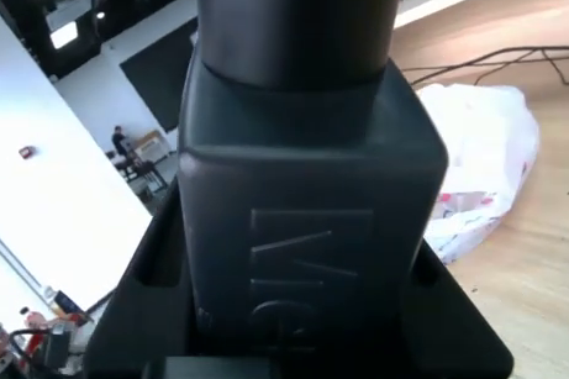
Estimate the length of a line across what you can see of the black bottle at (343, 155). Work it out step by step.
Actual size ~ 3.6 cm
Edge pixels: (179, 155), (446, 155)
Size in pixels = 446 - 179 = 267 px
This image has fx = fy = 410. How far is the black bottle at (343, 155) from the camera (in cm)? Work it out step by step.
Depth = focal length * actual size / size in pixels = 410 * 3.6 / 267 = 5.5 cm
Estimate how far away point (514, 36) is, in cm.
65.6
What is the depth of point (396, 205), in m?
0.057
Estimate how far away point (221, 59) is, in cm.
6.5
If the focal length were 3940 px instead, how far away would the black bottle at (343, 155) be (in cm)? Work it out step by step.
Depth = focal length * actual size / size in pixels = 3940 * 3.6 / 267 = 53.1 cm
